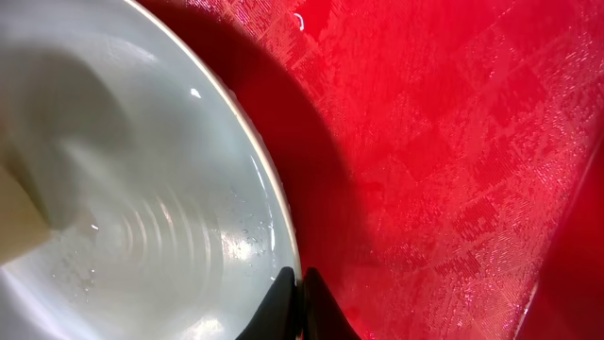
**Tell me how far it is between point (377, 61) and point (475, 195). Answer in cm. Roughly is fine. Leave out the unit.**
5

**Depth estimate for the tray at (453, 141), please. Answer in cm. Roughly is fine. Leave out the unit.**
8

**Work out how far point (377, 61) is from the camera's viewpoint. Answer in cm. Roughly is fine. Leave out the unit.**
8

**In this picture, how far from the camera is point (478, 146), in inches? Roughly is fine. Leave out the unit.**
3

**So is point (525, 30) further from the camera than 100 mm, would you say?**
No.

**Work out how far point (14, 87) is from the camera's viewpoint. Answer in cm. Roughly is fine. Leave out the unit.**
12

